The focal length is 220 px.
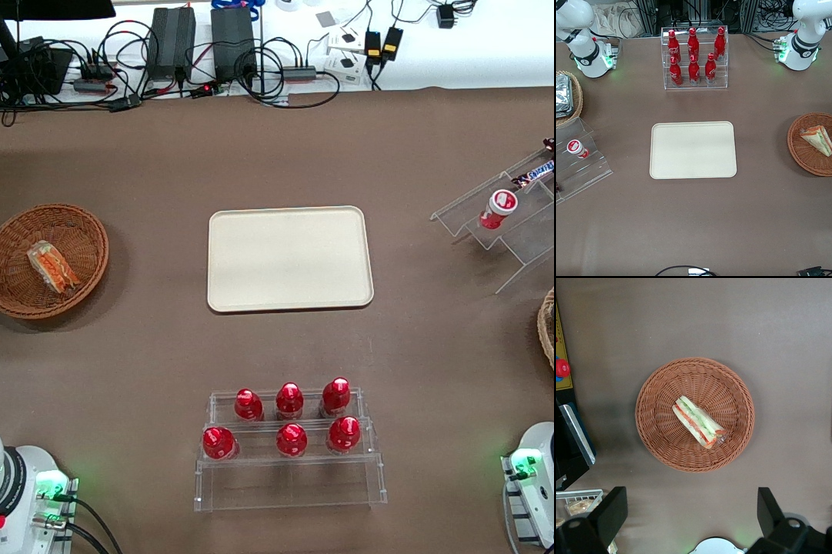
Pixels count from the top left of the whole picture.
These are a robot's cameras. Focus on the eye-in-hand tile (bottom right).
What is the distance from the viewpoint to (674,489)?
673 millimetres

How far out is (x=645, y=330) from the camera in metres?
0.56

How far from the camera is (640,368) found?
58.4cm

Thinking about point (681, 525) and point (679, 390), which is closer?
point (679, 390)

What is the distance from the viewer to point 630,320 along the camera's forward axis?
0.56m

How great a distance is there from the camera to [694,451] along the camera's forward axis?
614 millimetres

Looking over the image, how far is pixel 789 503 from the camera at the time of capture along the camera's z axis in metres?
0.65

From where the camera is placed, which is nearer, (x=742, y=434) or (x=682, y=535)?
(x=742, y=434)

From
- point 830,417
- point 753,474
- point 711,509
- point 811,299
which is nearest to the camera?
point 811,299

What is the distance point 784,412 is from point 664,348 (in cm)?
35.2

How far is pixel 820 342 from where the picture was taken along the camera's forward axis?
52.6cm

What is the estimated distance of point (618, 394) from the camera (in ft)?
1.99

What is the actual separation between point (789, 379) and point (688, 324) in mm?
287

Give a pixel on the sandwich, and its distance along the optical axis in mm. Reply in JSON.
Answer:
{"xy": [699, 422], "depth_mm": 508}

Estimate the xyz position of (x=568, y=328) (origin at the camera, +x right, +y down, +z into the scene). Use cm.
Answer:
(-30.7, -21.5, 57.4)

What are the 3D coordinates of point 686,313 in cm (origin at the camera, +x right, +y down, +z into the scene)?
(-1.7, -24.5, 53.9)

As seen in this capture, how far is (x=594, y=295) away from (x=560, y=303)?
0.283ft

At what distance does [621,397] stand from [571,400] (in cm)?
11.9
